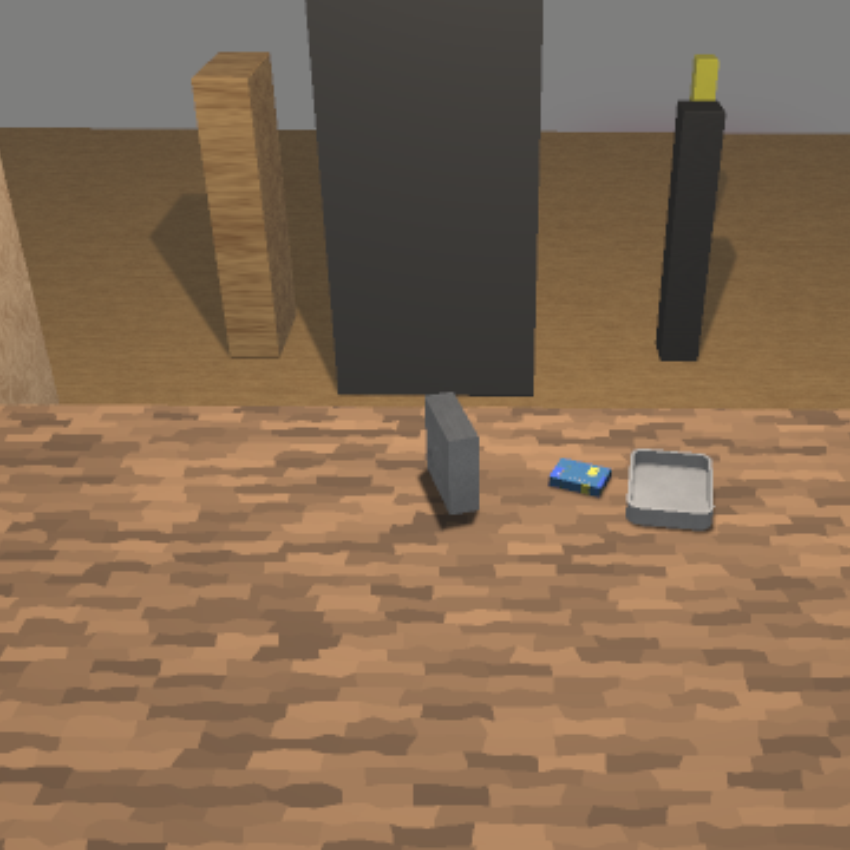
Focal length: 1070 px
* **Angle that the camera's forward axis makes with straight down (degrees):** 59
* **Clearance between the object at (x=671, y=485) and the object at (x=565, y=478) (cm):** 1.9
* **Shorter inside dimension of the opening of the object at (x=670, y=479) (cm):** 7.9
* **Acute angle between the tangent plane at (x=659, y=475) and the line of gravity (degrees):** 88
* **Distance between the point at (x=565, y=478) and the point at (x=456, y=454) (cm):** 13.4
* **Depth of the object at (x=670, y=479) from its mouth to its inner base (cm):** 1.6
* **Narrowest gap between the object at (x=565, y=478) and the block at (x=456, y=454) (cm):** 8.2
